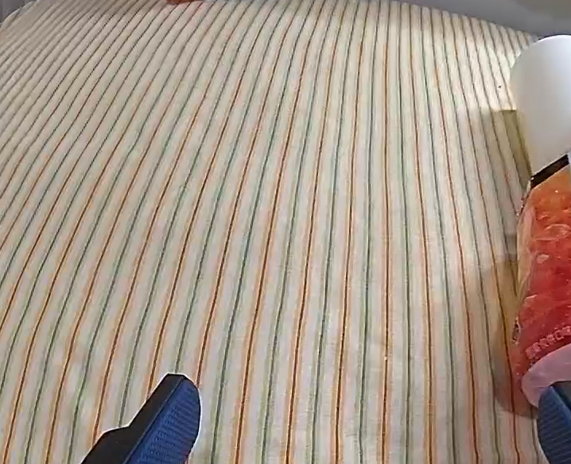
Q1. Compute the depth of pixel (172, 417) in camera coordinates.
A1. about 100 mm

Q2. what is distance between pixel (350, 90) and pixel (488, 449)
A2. about 228 mm

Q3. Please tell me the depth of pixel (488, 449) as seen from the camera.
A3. about 171 mm

